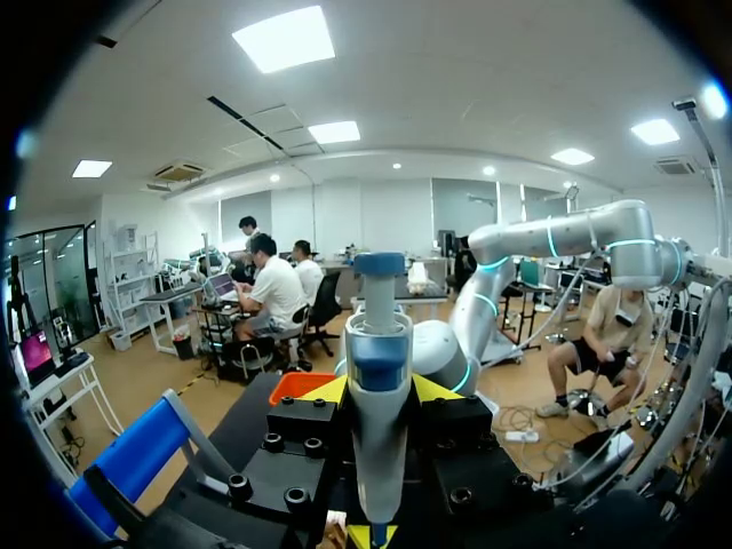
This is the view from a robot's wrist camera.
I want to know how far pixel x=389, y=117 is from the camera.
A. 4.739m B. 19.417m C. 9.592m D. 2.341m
D
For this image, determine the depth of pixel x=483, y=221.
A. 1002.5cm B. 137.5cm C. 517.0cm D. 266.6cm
C
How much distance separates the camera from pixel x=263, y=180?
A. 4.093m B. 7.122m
A
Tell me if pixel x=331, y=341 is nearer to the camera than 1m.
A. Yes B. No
B
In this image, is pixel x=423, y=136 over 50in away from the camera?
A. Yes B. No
A
